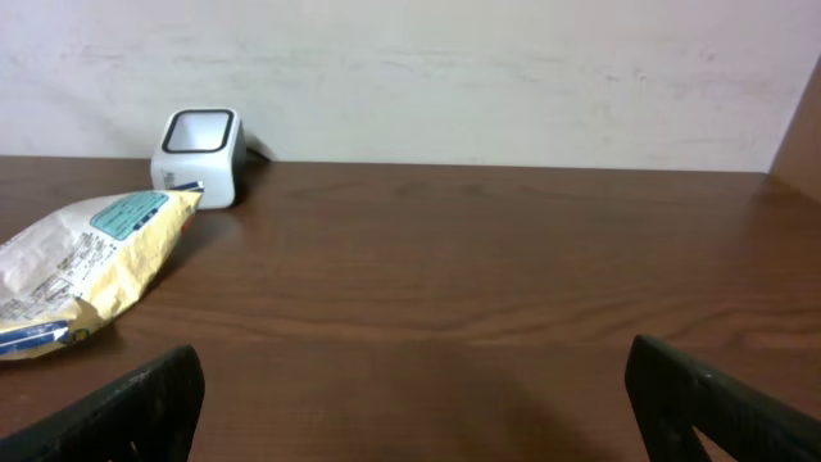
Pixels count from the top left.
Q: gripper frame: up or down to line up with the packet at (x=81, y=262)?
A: down
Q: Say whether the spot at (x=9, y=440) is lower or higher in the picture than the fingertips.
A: lower
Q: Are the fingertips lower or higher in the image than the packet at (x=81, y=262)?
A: lower
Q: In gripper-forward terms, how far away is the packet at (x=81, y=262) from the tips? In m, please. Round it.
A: around 0.21 meters
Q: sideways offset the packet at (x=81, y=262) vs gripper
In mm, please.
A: 255 millimeters to the left
